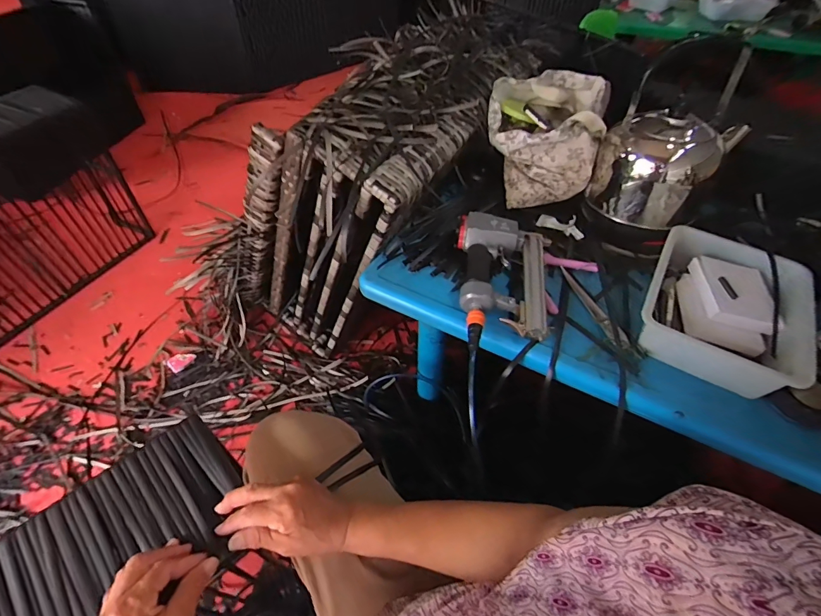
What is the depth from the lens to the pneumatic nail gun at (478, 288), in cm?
67.4
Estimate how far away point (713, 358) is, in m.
0.57
